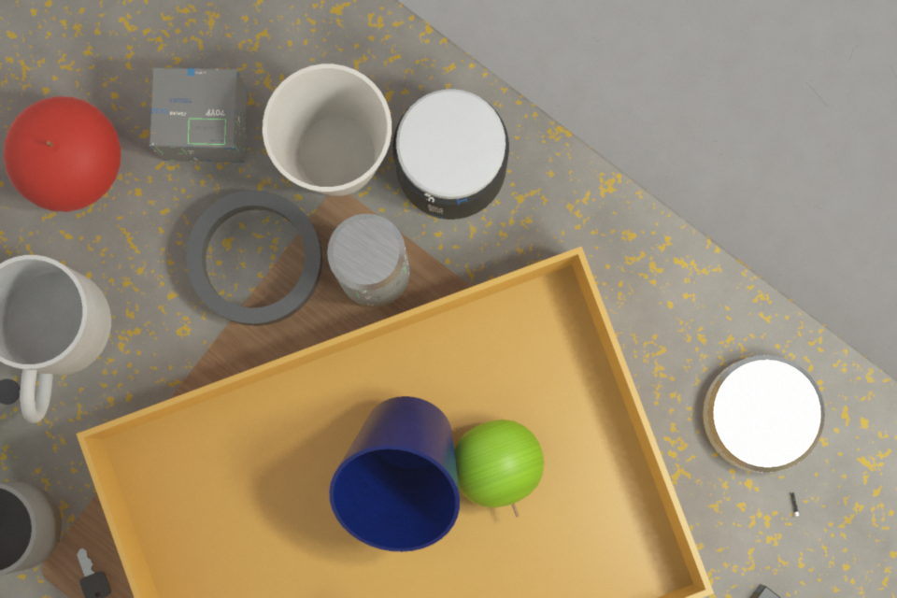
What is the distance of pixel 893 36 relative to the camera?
210.6 cm

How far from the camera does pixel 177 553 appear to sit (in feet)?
4.687

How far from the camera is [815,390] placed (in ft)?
4.613

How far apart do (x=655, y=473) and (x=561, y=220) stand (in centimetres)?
20.2

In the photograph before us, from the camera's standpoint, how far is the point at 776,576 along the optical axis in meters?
1.428

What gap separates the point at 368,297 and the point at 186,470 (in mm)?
200

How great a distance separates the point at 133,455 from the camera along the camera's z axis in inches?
56.50

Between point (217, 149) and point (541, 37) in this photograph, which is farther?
point (541, 37)

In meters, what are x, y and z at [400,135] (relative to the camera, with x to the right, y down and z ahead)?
(-0.034, -0.114, 1.353)

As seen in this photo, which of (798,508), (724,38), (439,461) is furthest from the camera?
(724,38)

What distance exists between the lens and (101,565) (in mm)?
1430

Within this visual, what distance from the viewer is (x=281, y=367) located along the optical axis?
55.04 inches

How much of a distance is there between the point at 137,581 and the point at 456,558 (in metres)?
0.233

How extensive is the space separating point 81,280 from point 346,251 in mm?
199

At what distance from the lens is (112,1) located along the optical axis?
146.9 cm

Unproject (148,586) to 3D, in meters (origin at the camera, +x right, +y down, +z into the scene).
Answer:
(-0.217, 0.207, 1.399)

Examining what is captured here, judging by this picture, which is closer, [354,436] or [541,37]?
[354,436]
